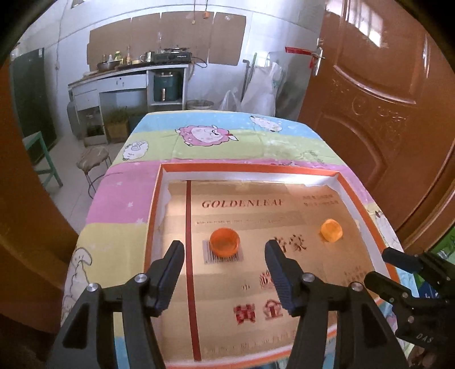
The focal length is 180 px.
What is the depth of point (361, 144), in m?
0.517
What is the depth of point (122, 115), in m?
1.416
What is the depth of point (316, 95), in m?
0.722
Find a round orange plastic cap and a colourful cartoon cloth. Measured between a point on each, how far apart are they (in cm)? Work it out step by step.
Round orange plastic cap: pixel (225, 240), depth ≈ 17.2 cm
Colourful cartoon cloth: pixel (108, 257), depth ≈ 14.9 cm
Difference in the image plane ≈ 12.8 cm
Depth difference = 17.2 − 14.9 = 2.3 cm
Total distance = √(difference in the image plane² + depth difference²) = √(12.8² + 2.3²) = 13.0 cm
